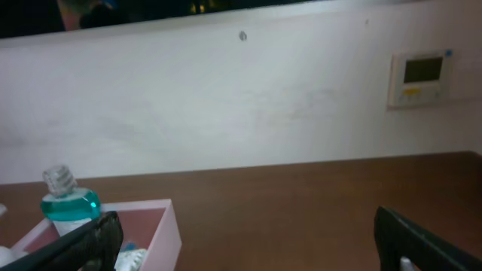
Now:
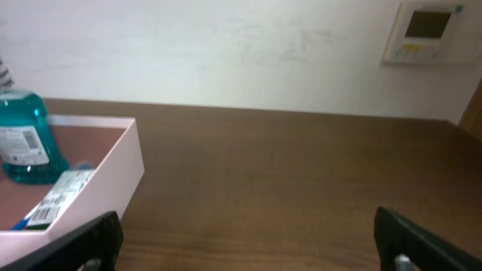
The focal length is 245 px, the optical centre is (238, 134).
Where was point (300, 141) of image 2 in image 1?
[322, 195]
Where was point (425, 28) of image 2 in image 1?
[421, 73]
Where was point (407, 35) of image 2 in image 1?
[405, 82]
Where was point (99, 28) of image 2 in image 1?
[132, 115]
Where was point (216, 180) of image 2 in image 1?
[249, 246]
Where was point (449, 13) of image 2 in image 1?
[440, 58]
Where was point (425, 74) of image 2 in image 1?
[433, 111]
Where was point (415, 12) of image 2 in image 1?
[407, 61]
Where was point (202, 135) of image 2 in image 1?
[230, 199]
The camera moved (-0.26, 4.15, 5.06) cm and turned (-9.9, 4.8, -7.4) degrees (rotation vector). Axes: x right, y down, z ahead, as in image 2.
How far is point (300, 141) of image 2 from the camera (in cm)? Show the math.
Same point in image 1: (322, 195)
Lens distortion: small
With the camera's turn undone = (322, 195) rotated by (9.9, -4.8, 7.4) degrees = (292, 159)
Disparity in y = 159 - 141 = 18 px
Pixels from centre = 159 - 134 = 25 px
Depth = (focal length × move down - pixels from centre × move ahead) / disparity = (245 × 4.15 - 25 × 5.06) / 18 = (1016.75 - 126.5) / 18 = 890.25 / 18 = 49.5 cm
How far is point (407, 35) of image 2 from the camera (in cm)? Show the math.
Same point in image 1: (405, 82)
Lens distortion: small
With the camera's turn undone = (405, 82) rotated by (9.9, -4.8, 7.4) degrees = (391, 61)
Disparity in y = 61 - 35 = 26 px
Pixels from centre = 61 - 134 = -73 px
Depth = (focal length × move down - pixels from centre × move ahead) / disparity = (245 × 4.15 - (-73) × 5.06) / 26 = (1016.75 - (-369.38)) / 26 = 1386.13 / 26 = 53.3 cm
